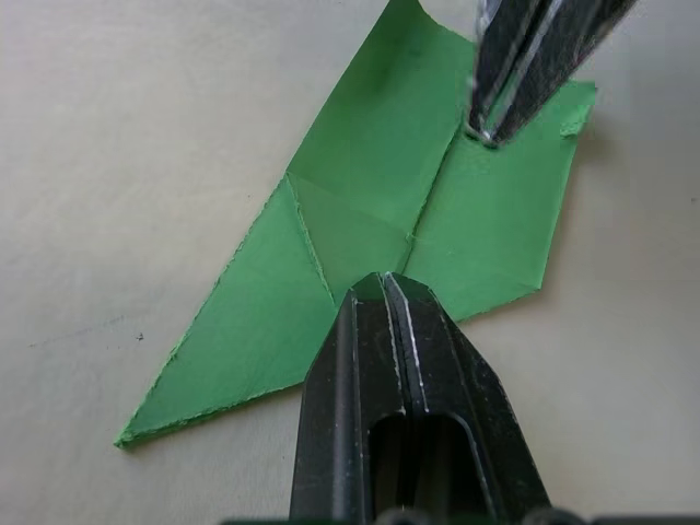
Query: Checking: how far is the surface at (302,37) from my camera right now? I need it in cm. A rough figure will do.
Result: 14 cm
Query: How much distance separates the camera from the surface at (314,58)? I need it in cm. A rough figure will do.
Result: 13 cm
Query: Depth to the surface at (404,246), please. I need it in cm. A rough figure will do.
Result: 11 cm
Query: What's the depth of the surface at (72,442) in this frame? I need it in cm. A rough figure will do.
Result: 8 cm
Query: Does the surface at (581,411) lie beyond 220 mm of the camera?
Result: nope
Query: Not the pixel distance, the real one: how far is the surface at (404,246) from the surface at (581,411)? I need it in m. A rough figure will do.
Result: 0.06 m
